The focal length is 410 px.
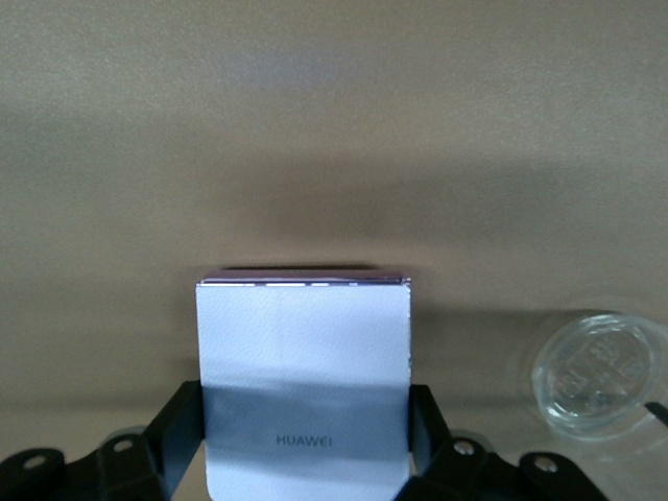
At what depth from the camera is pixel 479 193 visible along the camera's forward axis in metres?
0.156

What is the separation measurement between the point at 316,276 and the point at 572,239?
10.6cm

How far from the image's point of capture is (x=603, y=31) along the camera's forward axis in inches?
5.60

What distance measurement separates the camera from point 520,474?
101 millimetres

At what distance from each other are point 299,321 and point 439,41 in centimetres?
10.9

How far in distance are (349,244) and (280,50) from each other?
7.4 centimetres

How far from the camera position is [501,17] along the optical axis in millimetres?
139

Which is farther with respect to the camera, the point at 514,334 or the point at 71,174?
the point at 514,334

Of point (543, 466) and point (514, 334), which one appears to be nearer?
point (543, 466)

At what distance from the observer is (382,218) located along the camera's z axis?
0.157 metres

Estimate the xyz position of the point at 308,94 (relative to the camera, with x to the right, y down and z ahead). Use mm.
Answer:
(-10, -56, 143)

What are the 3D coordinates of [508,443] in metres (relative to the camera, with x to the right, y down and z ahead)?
(0.081, 0.090, 0.189)

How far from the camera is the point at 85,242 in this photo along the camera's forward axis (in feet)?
0.501

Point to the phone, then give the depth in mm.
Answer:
(303, 354), 136 mm

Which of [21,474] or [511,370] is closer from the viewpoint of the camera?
[21,474]

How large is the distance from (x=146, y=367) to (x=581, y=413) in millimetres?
196

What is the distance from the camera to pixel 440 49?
0.141 metres

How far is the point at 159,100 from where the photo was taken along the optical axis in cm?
14.1
